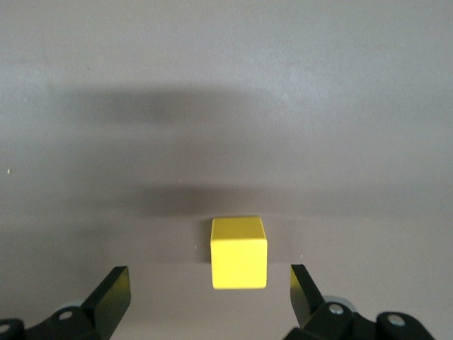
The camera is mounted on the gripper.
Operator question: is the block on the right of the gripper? Yes.
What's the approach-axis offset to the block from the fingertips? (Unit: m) About 0.073m.
